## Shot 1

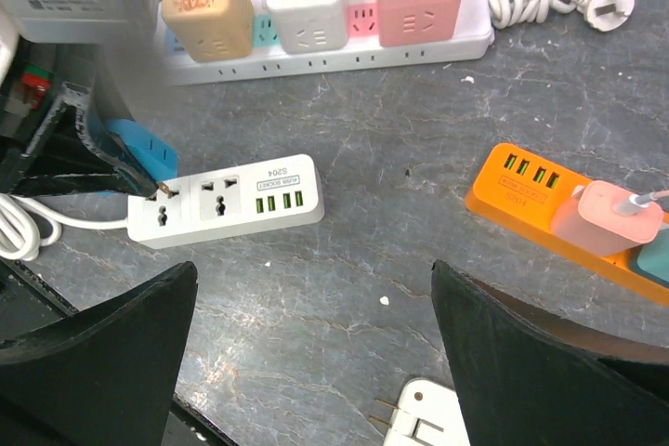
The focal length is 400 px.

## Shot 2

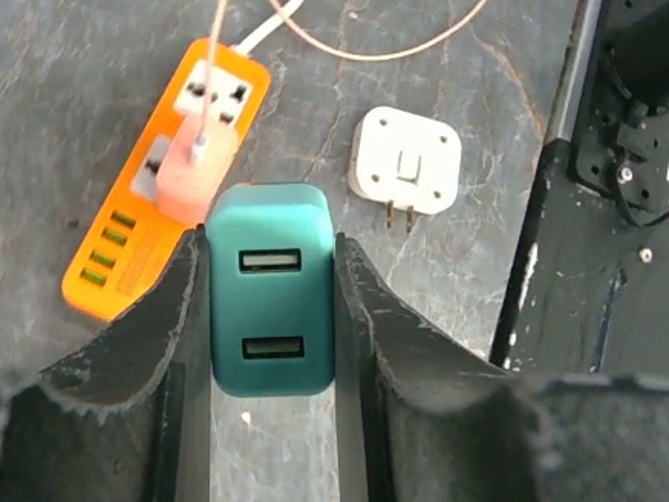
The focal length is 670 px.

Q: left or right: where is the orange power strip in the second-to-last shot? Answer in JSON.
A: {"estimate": "right"}
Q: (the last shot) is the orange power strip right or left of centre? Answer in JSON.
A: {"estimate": "left"}
